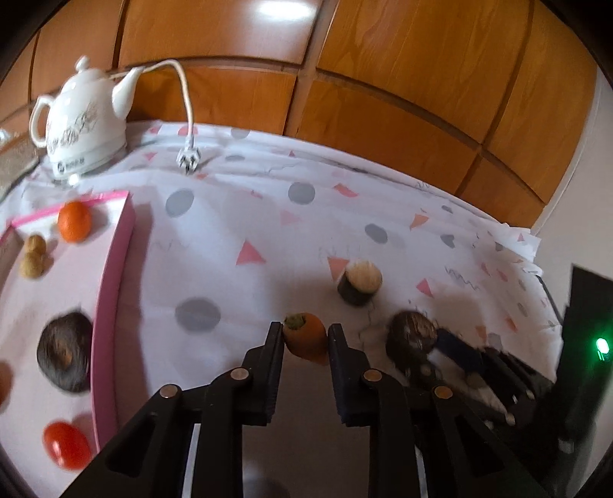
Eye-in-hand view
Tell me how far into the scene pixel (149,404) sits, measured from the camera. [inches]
2.2 inches
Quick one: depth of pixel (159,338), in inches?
4.6 inches
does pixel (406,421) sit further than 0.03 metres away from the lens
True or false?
true
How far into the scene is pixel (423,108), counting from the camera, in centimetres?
30.7 centimetres
